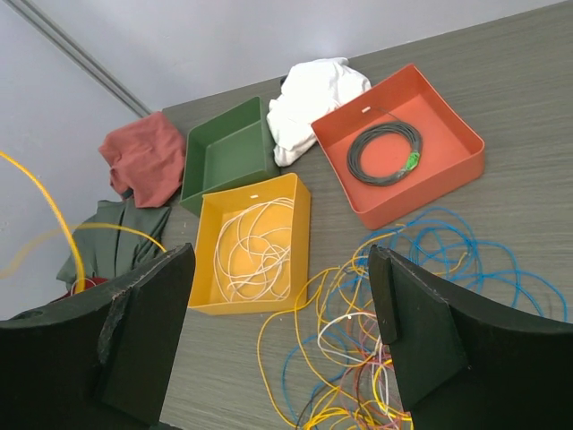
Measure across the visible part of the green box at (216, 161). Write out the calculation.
Physical size ≈ 19.3 cm
Edge pixels: (183, 178), (270, 134)
Size in pixels = √((270 − 183)² + (178 − 134)²) = 97 px
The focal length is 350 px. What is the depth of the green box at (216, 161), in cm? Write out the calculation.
Distance from the camera = focal length × physical size / size in pixels = 350 × 19.3 / 97 = 69.6 cm
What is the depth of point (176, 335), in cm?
12.9
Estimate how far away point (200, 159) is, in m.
0.748
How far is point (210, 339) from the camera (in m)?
0.550
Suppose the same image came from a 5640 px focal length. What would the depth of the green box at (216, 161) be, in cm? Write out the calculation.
Distance from the camera = focal length × physical size / size in pixels = 5640 × 19.3 / 97 = 1122.2 cm
